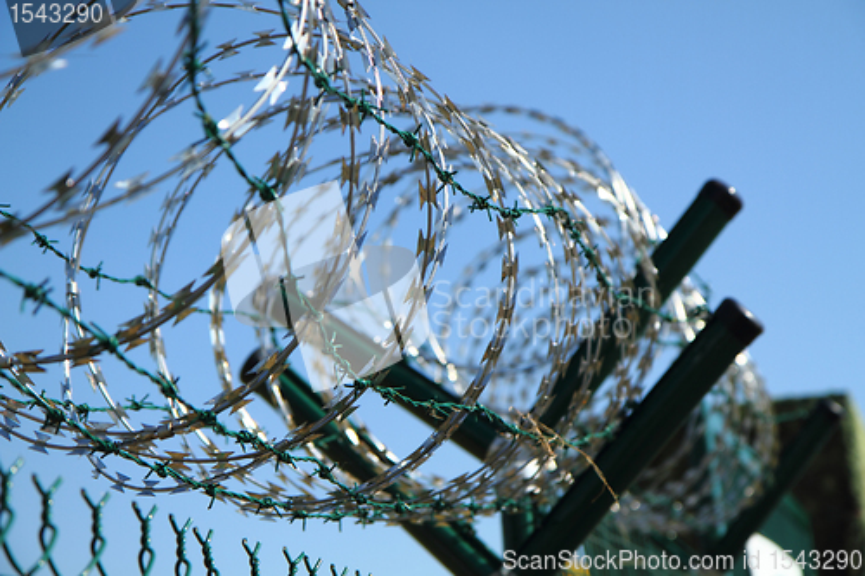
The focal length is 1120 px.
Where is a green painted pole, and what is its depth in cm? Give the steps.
Position in the image: (646, 431)
Edges: (525, 573), (746, 310)
Apparent size = sqrt((746 - 525)**2 + (573 - 310)**2) = 344 px
Physical size ~ 45.0 cm
Distance from the camera = focal length * physical size / apparent size = 1120 * 45.0 / 344 = 146.5 cm
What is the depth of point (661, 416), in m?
1.466
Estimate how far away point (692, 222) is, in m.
1.578
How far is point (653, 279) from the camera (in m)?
1.517
